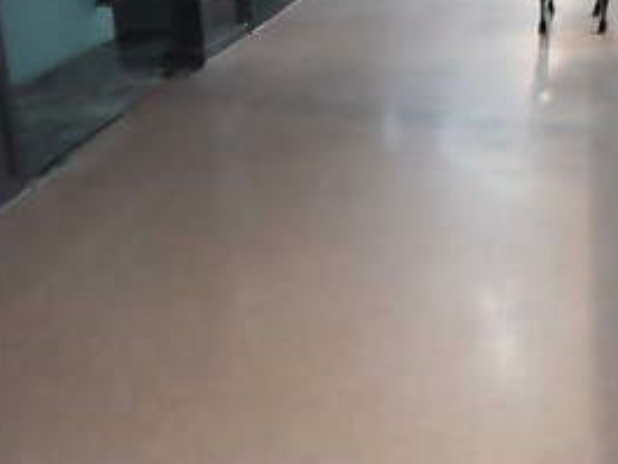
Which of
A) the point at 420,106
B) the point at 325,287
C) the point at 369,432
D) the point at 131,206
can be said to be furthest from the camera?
the point at 420,106

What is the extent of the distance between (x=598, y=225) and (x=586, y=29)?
2.295 meters

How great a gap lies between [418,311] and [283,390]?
40.9 centimetres

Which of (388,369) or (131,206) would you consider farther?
(131,206)

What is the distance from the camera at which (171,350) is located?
216.9 centimetres

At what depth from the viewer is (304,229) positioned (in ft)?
8.989

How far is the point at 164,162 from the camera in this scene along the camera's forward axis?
3297 millimetres

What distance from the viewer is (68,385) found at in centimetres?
206.3

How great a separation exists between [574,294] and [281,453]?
83.1cm

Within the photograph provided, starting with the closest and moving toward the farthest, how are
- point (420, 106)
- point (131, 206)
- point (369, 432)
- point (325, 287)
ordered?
1. point (369, 432)
2. point (325, 287)
3. point (131, 206)
4. point (420, 106)

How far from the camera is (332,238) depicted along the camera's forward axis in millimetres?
2661

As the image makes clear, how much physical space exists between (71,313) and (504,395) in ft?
3.214

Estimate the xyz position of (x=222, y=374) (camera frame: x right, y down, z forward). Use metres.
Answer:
(-0.165, 0.274, 2.060)

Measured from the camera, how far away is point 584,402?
187.0 centimetres

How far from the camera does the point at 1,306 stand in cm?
241.7

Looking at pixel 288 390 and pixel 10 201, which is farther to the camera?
pixel 10 201

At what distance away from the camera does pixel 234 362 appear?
2.098 m

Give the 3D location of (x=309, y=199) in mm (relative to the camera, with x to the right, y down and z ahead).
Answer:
(1, -89, 2938)

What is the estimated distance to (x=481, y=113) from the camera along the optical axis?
3604 mm

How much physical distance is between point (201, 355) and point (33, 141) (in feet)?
4.953

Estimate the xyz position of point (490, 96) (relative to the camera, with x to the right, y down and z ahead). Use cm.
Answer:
(64.7, -48.4, 377.9)

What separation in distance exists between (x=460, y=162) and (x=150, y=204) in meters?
0.905

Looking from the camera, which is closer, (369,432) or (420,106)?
(369,432)
